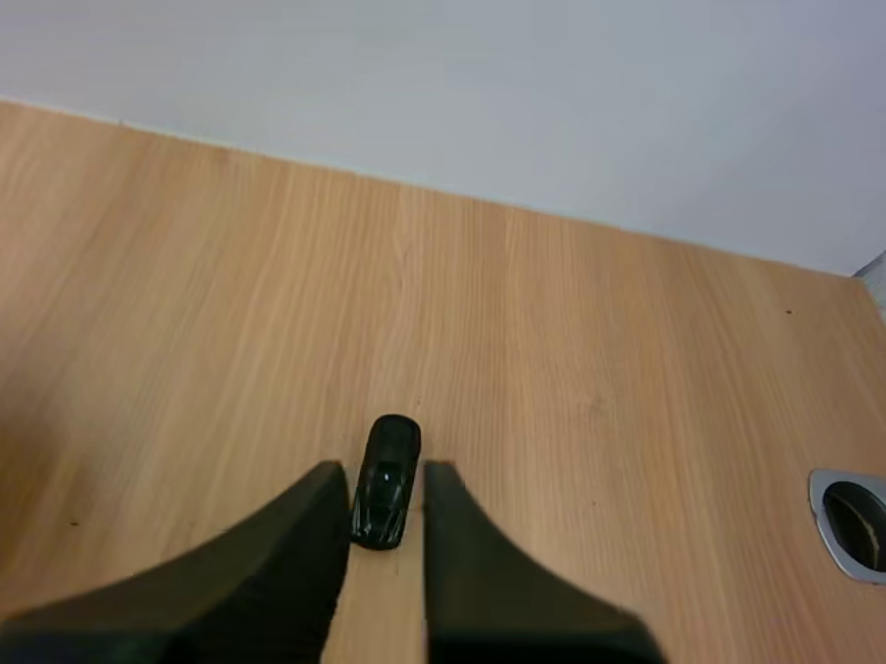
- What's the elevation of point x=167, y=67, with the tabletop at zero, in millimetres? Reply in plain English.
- Its height is 56 mm.
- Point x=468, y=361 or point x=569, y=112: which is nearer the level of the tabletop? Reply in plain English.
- Point x=468, y=361 is lower.
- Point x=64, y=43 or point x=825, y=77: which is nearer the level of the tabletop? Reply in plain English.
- Point x=64, y=43 is lower.
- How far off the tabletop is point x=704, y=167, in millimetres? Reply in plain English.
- It's 72 mm up.
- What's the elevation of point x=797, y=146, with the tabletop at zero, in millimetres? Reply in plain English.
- Its height is 103 mm.
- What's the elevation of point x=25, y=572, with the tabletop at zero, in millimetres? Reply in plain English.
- Its height is 0 mm.
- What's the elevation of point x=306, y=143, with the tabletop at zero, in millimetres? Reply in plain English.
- It's 19 mm up.
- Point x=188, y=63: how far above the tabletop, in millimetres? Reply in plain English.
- Its height is 61 mm.
